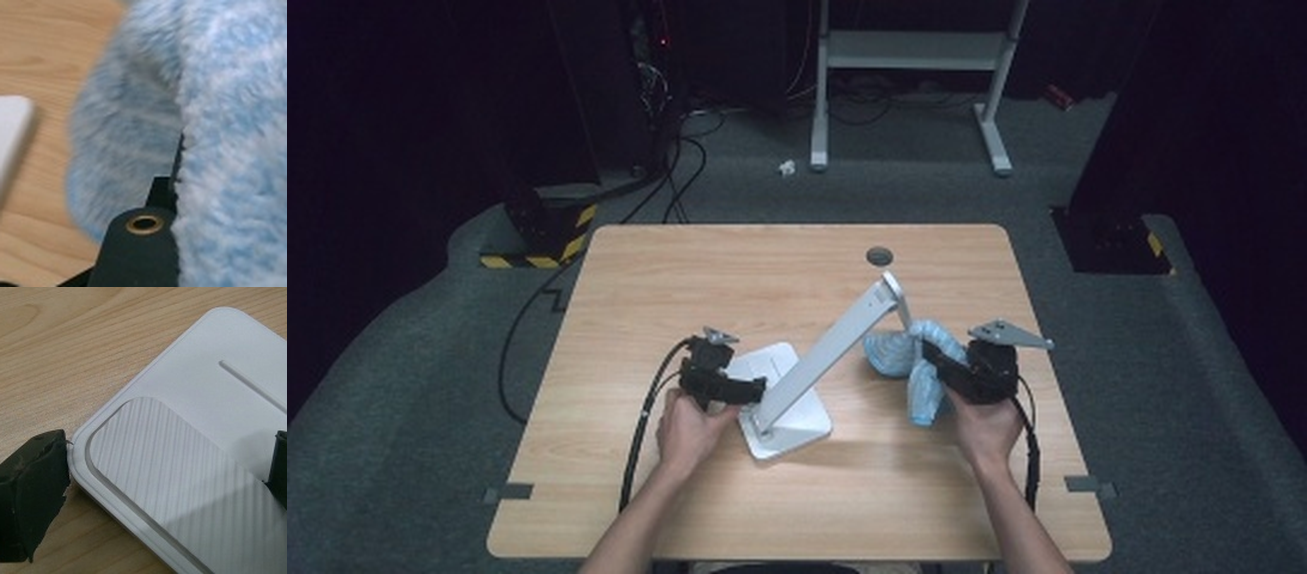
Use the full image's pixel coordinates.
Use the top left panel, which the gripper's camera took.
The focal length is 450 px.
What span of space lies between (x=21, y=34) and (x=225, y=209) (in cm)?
35.6

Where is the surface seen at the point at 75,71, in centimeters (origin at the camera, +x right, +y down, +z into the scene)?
(-4.6, -5.1, 33.4)

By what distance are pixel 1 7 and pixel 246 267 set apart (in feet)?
1.396

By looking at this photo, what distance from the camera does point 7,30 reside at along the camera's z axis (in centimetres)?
40.4

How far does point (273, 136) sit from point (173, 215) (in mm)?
23

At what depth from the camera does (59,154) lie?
28.0 centimetres

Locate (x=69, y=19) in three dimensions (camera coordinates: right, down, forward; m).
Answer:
(-0.059, -0.102, 0.388)

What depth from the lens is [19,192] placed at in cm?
26.8

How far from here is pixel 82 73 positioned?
13.02 inches

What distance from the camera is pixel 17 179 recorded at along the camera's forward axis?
276 mm

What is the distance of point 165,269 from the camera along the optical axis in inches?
2.61

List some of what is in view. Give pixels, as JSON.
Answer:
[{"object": "cloth", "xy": [256, 100]}]

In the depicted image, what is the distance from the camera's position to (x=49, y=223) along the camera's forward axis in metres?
0.246

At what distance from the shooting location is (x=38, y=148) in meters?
0.290

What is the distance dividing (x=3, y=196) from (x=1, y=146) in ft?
0.096
